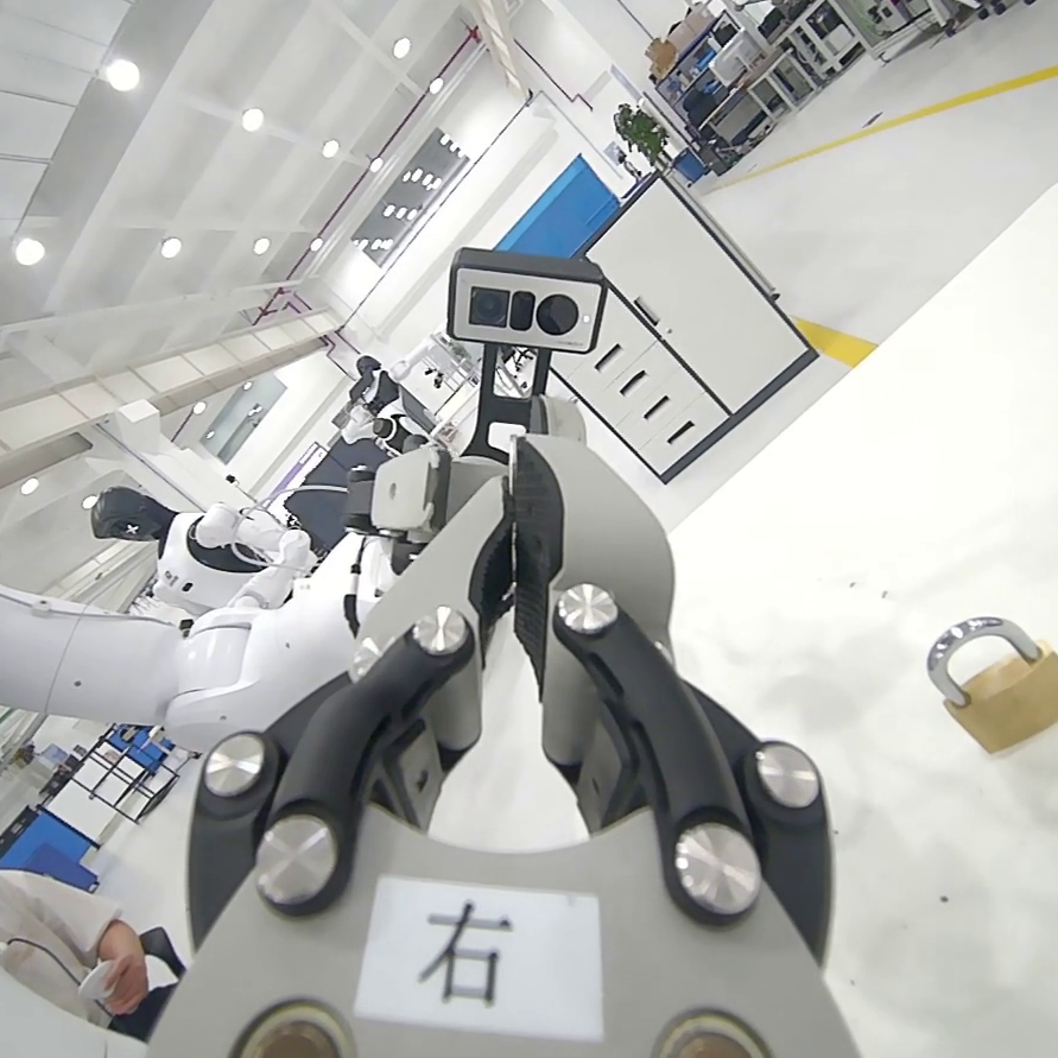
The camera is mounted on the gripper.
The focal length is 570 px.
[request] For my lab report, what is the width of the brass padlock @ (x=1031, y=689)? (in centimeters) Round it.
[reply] Somewhere near 4 centimeters.
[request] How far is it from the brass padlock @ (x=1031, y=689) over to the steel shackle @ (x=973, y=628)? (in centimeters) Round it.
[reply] The distance is about 3 centimeters.
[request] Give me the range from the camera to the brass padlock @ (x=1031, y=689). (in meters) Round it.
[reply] It's 0.21 meters away.
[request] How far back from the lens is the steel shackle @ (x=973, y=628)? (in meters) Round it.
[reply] Its depth is about 0.21 meters.
